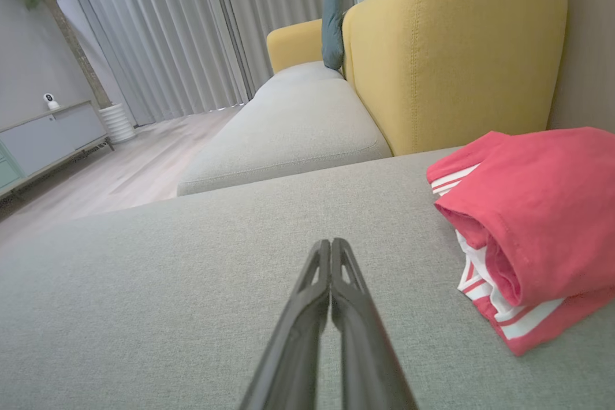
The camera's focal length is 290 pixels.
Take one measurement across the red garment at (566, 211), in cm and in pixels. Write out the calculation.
Real size ≈ 15.4 cm
Opposite edges: (528, 133), (609, 300)
Size in the image = √((609 - 528)² + (300 - 133)²) = 186 px
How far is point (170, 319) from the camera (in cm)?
26.8
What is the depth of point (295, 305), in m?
0.08
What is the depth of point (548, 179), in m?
0.22
